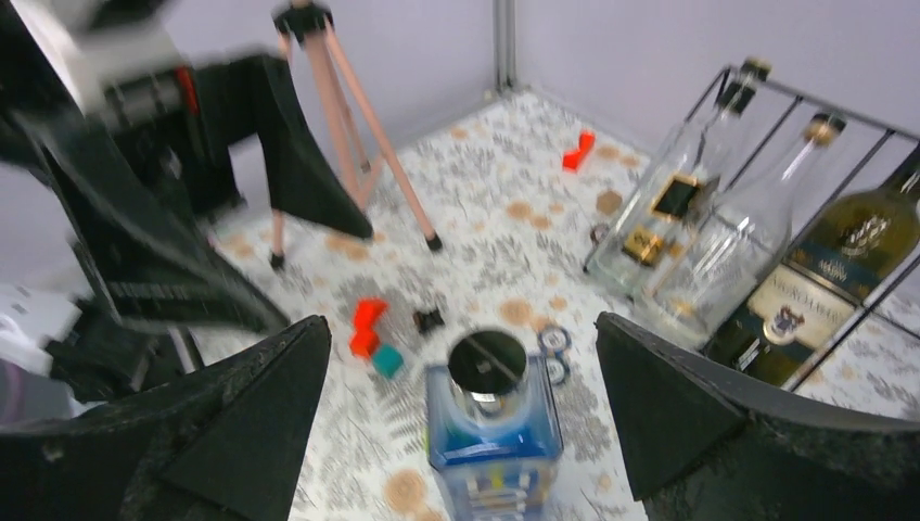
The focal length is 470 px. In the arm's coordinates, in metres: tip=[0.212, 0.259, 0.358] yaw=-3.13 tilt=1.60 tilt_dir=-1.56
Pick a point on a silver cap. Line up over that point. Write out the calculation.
Silver cap: at (487, 360)
Where the gripper would land: (473, 399)
Offset right in the image ~ 0.006 m
Offset up in the image ~ 0.015 m
Image right, in the arm's axes = (cos(yaw), sin(yaw)) = (cos(-3.13), sin(-3.13)) = (-1.000, -0.012)
Image up, in the arm's axes = (-sin(yaw), cos(yaw)) = (0.012, -1.000)
Move = offset right * image right + offset up * image up = 0.006 * (-1.000, -0.012) + 0.015 * (0.012, -1.000) = (-0.006, -0.015) m
Goal = tip + move = (0.212, 0.259) + (-0.006, -0.015) = (0.206, 0.244) m
Length of the move = sqrt((-0.006)**2 + (-0.015)**2) = 0.016 m
Lined up already (within 0.02 m)? 0.016 < 0.02, so yes
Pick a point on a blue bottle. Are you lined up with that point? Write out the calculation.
Blue bottle: at (493, 422)
Where the gripper would land: (473, 399)
Offset right in the image ~ 0.007 m
Offset up in the image ~ 0.000 m
Image right, in the arm's axes = (cos(yaw), sin(yaw)) = (cos(-3.13), sin(-3.13)) = (-1.000, -0.012)
Image up, in the arm's axes = (-sin(yaw), cos(yaw)) = (0.012, -1.000)
Move = offset right * image right + offset up * image up = 0.007 * (-1.000, -0.012) + 0.000 * (0.012, -1.000) = (-0.007, 0.000) m
Goal = tip + move = (0.212, 0.259) + (-0.007, 0.000) = (0.205, 0.259) m
Length of the move = sqrt((-0.007)**2 + 0.000**2) = 0.007 m
Lined up (within 0.02 m)? 0.007 < 0.02, so yes
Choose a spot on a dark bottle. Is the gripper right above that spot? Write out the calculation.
Dark bottle: at (860, 238)
Where the gripper would land: (473, 399)
Offset right in the image ~ 0.333 m
Offset up in the image ~ 0.203 m
Image right, in the arm's axes = (cos(yaw), sin(yaw)) = (cos(-3.13), sin(-3.13)) = (-1.000, -0.012)
Image up, in the arm's axes = (-sin(yaw), cos(yaw)) = (0.012, -1.000)
Move = offset right * image right + offset up * image up = 0.333 * (-1.000, -0.012) + 0.203 * (0.012, -1.000) = (-0.331, -0.207) m
Goal = tip + move = (0.212, 0.259) + (-0.331, -0.207) = (-0.119, 0.052) m
Length of the move = sqrt((-0.331)**2 + (-0.207)**2) = 0.390 m
Lined up (within 0.02 m)? 0.390 >= 0.02, so no
